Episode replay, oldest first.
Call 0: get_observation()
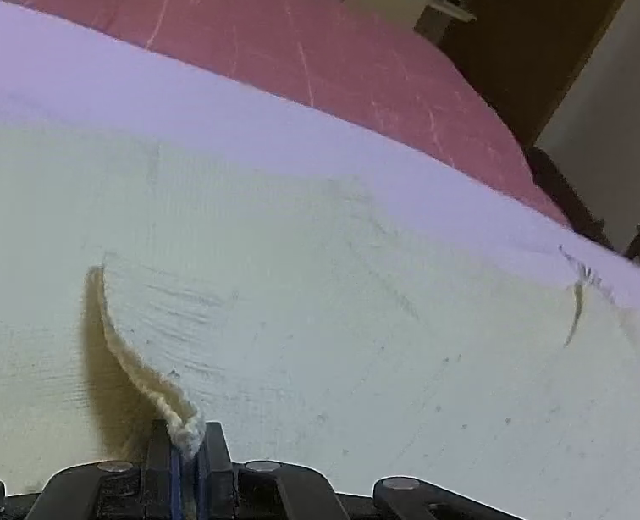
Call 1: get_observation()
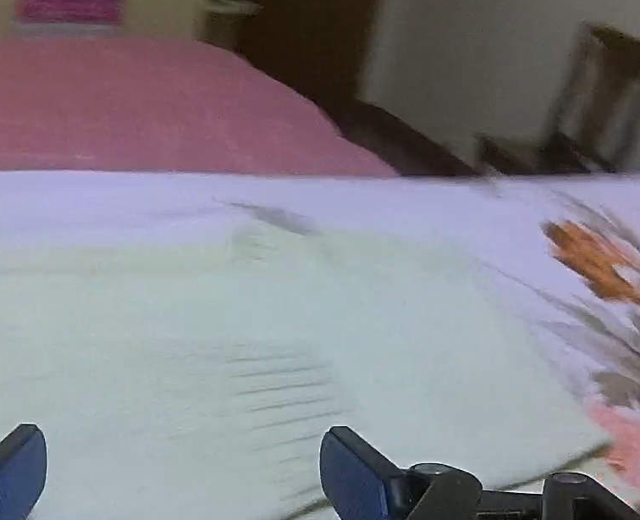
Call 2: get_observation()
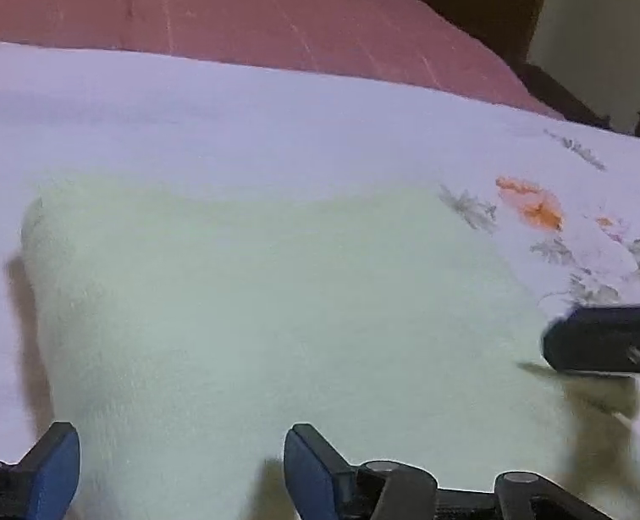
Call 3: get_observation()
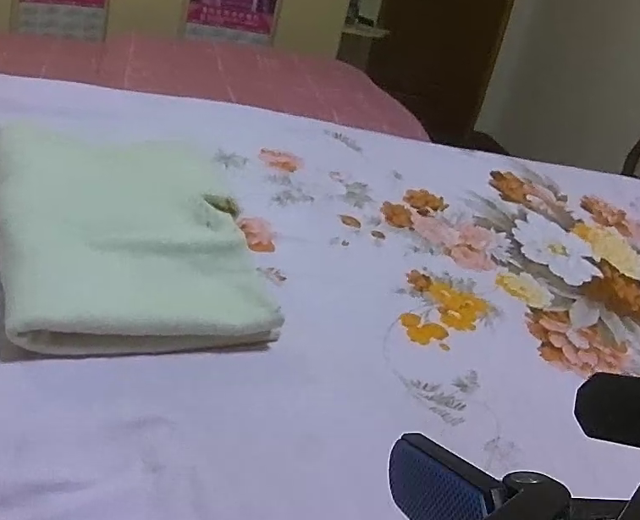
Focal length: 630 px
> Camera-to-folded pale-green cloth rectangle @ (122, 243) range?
0.41 m.
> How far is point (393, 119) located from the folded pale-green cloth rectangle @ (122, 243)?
1.54 m.
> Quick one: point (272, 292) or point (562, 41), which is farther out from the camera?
Point (562, 41).
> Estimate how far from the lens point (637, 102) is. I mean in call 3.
2.72 m.
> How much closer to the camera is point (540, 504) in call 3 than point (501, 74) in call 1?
2.68 m.
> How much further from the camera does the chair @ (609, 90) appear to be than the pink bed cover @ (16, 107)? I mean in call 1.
1.08 m.
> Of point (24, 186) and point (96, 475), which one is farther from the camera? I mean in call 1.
Point (24, 186).
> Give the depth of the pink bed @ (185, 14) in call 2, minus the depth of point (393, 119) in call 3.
-0.54 m.
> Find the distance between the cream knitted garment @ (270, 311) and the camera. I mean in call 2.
0.19 m.
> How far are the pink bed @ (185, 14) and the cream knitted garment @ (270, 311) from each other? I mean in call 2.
1.29 m.
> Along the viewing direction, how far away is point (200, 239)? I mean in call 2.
0.21 m.
